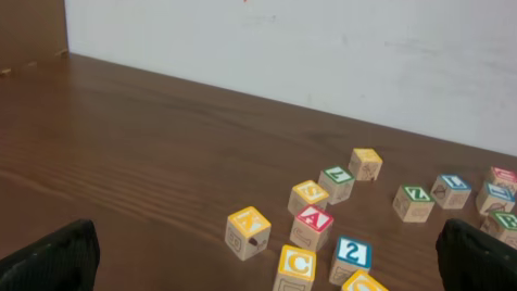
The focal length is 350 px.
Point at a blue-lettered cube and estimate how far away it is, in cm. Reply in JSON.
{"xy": [353, 250], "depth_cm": 31.0}
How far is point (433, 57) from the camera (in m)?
0.564
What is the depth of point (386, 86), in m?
0.600
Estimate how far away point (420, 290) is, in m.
0.319
